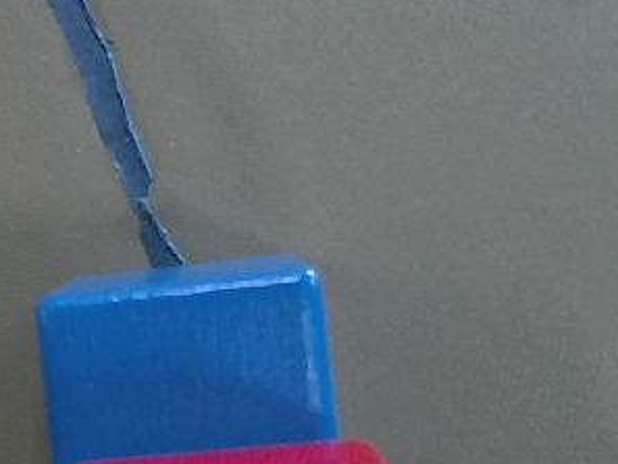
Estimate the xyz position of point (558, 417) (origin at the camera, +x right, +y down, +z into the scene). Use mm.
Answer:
(54, 41, 223)

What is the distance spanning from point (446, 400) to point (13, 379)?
0.096m

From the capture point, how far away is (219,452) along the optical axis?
160mm

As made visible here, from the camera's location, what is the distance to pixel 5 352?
0.209 m

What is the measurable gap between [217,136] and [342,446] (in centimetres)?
8.1

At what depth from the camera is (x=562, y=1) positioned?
222mm

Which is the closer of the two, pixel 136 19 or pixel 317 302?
pixel 317 302

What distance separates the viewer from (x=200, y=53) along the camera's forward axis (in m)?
0.213

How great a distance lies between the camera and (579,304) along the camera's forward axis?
0.223m

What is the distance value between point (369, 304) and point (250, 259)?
2.9 centimetres

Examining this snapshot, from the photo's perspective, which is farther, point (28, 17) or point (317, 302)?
point (28, 17)

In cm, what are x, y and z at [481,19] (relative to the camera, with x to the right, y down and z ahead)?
(3.8, -4.7, 22.0)

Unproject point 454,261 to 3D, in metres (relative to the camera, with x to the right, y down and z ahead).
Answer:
(0.032, 0.006, 0.220)

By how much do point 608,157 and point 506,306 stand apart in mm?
40

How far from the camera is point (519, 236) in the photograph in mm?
221

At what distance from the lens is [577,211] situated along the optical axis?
22.3 centimetres

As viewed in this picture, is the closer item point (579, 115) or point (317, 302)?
point (317, 302)

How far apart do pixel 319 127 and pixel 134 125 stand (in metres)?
0.041

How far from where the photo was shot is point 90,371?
0.166 meters

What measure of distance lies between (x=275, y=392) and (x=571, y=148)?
0.309 ft

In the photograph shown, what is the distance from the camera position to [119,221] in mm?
211
